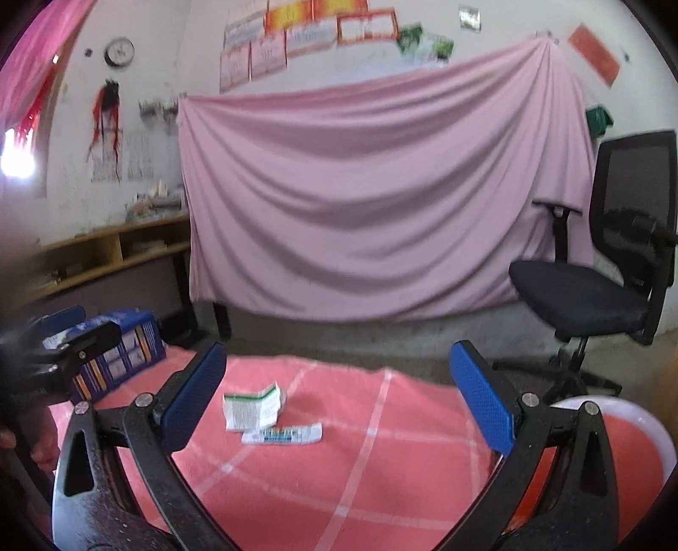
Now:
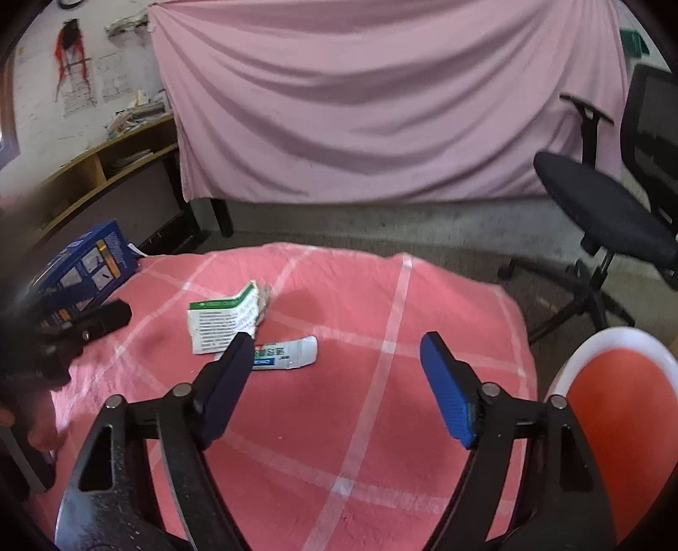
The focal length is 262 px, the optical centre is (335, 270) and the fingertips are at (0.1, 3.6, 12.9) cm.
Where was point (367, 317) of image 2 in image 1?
[357, 413]
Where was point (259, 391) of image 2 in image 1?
[279, 456]
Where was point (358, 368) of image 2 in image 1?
[350, 444]
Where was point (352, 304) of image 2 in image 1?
[346, 404]
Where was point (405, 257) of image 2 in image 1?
[387, 371]
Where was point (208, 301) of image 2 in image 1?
[239, 395]
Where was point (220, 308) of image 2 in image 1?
[248, 401]
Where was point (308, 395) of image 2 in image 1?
[315, 459]
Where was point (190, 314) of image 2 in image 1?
[225, 403]
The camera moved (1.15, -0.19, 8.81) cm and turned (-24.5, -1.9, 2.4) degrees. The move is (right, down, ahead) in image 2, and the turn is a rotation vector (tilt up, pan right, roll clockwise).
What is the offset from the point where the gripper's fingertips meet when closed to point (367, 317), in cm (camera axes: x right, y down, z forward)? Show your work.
In image 1: (357, 413)
Lens distortion: too large to triangulate
Depth ≈ 18.9 cm
Right of the camera = (x - centre x) · depth / focal length = (367 - 335) · 18.9 / 262 = 2.3 cm
Down from the camera = (y - centre y) · depth / focal length = (317 - 270) · 18.9 / 262 = 3.4 cm
From the fingertips = (right, down, depth) - fingertips = (2.3, 3.4, 18.9) - (0.1, 3.6, 12.9) = (2.2, -0.2, 6.0) cm
Between the fingers? no
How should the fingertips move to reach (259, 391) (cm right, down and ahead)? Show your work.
In image 1: (279, 456)
Lens distortion: too large to triangulate
Depth ≈ 14.7 cm
Right of the camera ≈ -4.8 cm
Down from the camera ≈ 7.6 cm
From the fingertips = (right, down, depth) - fingertips = (-4.8, 7.6, 14.7) - (0.1, 3.6, 12.9) = (-4.9, 4.0, 1.8) cm
Between the fingers? no
